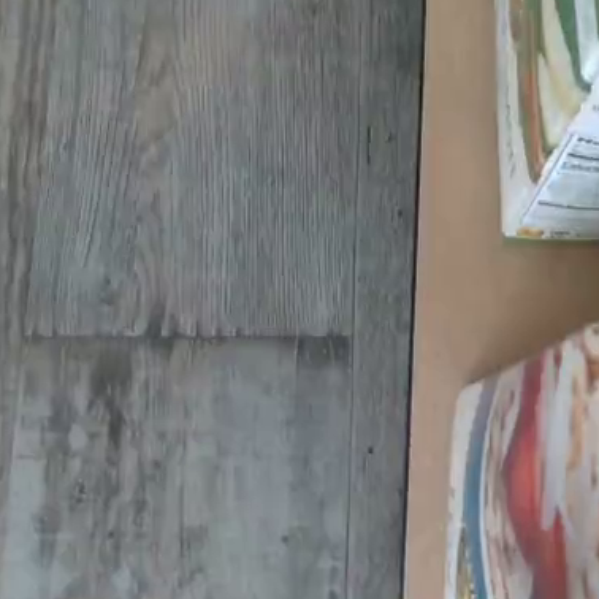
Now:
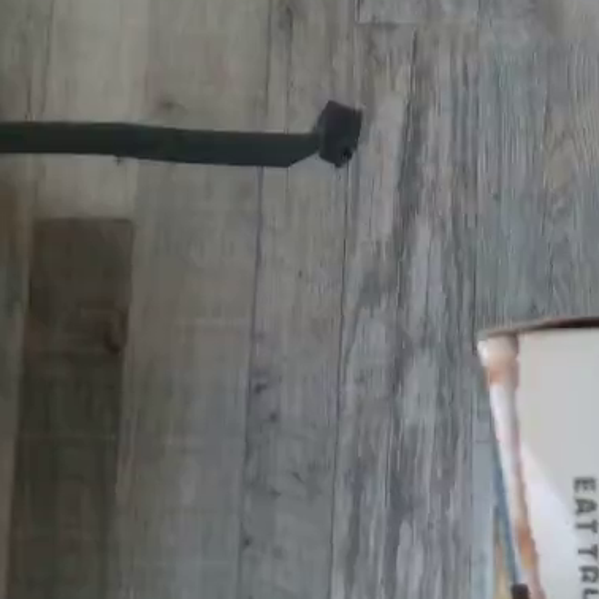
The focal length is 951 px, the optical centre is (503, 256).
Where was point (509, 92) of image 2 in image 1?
[96, 16]
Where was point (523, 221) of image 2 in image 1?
[102, 174]
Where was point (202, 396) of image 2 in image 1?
out of view
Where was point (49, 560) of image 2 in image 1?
out of view
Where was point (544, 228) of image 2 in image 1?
[129, 184]
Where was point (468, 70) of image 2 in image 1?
out of view
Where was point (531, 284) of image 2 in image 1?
[107, 253]
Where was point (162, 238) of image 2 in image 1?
out of view
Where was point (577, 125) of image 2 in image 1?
[181, 58]
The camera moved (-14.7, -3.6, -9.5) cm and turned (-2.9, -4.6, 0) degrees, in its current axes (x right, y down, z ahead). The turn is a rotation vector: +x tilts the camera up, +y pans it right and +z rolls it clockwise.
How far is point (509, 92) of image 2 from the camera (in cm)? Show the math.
Same point in image 1: (96, 16)
Lens distortion: small
With the camera's turn undone = (96, 16) rotated by (2.9, 4.6, 0) degrees = (179, -28)
Disparity in x = 179 - 509 = -330 px
Pixels from centre = 179 - 503 = -324 px
Depth = (focal length · move right - pixels from centre · move ahead) / disparity = (951 · (-14.7) - (-324) · (-9.5)) / (-330) = (-13979.7 - 3078) / (-330) = -17057.7 / (-330) = 51.7 cm
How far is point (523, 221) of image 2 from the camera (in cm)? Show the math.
Same point in image 1: (102, 174)
Lens distortion: small
With the camera's turn undone = (102, 174) rotated by (2.9, 4.6, 0) degrees = (187, 128)
Disparity in x = 187 - 523 = -336 px
Pixels from centre = 187 - 503 = -316 px
Depth = (focal length · move right - pixels from centre · move ahead) / disparity = (951 · (-14.7) - (-316) · (-9.5)) / (-336) = (-13979.7 - 3002) / (-336) = -16981.7 / (-336) = 50.5 cm
